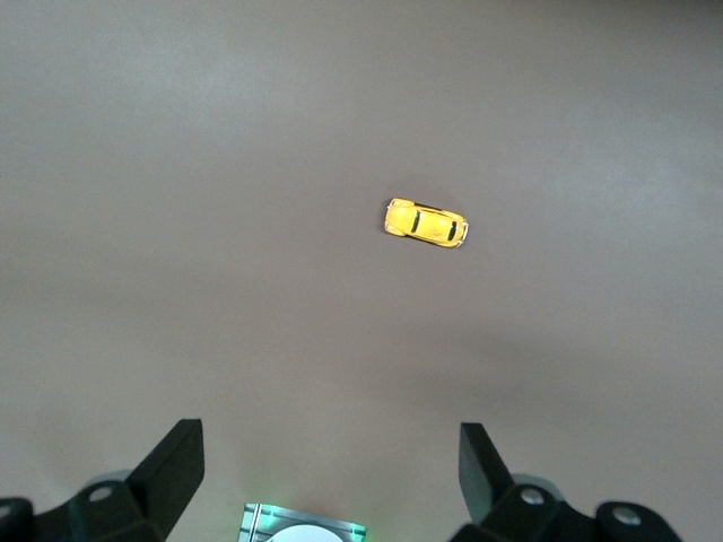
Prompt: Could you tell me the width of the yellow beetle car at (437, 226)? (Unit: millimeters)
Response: 44 mm

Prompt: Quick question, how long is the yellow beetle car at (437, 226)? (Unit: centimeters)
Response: 10.7 cm

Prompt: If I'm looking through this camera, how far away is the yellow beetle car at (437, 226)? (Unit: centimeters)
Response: 56.4 cm

